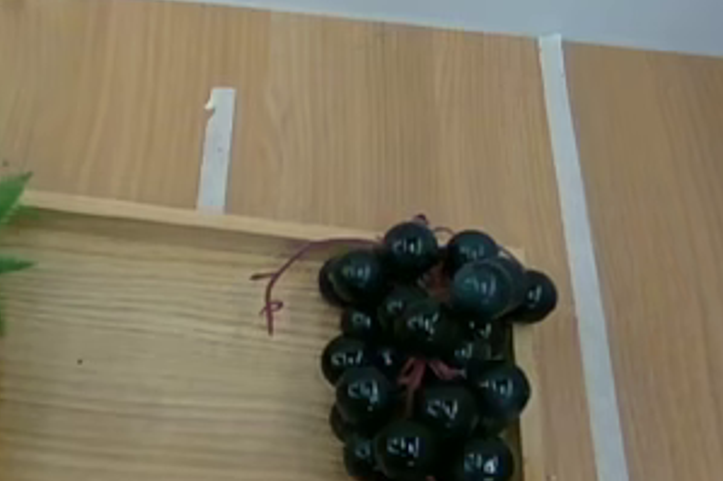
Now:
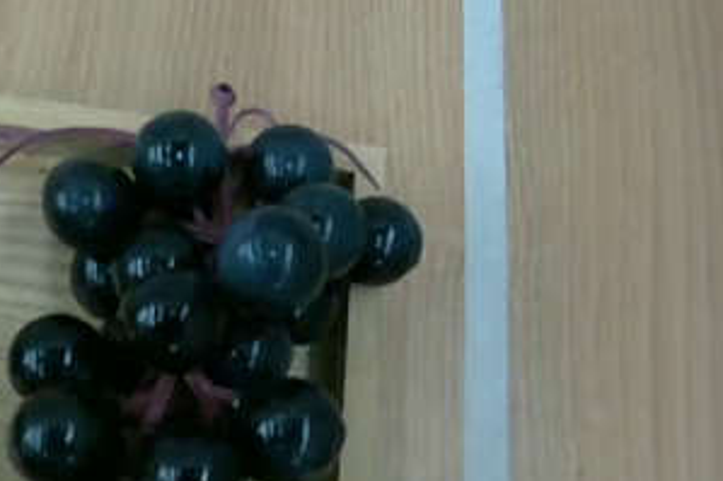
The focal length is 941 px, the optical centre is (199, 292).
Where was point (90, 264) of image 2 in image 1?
[356, 315]
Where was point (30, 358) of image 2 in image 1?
[335, 359]
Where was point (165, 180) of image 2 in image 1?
[404, 259]
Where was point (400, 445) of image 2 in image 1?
[551, 434]
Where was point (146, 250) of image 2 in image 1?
[398, 297]
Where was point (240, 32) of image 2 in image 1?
[416, 190]
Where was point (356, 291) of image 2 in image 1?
[517, 330]
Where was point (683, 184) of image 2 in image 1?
[715, 276]
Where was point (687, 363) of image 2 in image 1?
out of view
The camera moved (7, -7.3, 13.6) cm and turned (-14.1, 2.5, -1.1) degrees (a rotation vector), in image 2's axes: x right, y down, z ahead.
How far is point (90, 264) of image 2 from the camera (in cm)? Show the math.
Same point in image 1: (356, 315)
Lens distortion: small
Corrected for the turn = (356, 315) rotated by (14.1, -2.5, 1.1) degrees = (319, 83)
Disparity in x = 319 - 90 = 229 px
Pixels from centre = 319 - 199 = 120 px
Depth = (focal length × move right - pixels from centre × move ahead) / disparity = (941 × 7 - 120 × 13.6) / 229 = (6587 - 1632) / 229 = 4955 / 229 = 21.6 cm
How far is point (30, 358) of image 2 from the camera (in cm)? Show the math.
Same point in image 1: (335, 359)
Lens distortion: small
Corrected for the turn = (335, 359) rotated by (14.1, -2.5, 1.1) degrees = (295, 128)
Disparity in x = 295 - 30 = 265 px
Pixels from centre = 295 - 199 = 96 px
Depth = (focal length × move right - pixels from centre × move ahead) / disparity = (941 × 7 - 96 × 13.6) / 265 = (6587 - 1305.6) / 265 = 5281.4 / 265 = 19.9 cm
